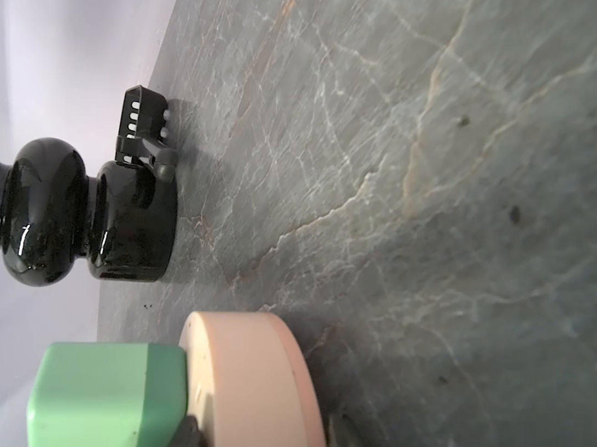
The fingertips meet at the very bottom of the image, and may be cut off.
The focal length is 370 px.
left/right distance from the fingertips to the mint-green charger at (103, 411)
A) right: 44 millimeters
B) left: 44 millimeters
B
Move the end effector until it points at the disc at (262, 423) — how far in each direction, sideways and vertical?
left: 0 millimeters, up: 19 millimeters
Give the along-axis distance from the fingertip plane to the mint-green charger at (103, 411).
6 millimeters
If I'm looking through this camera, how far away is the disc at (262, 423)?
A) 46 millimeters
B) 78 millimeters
B
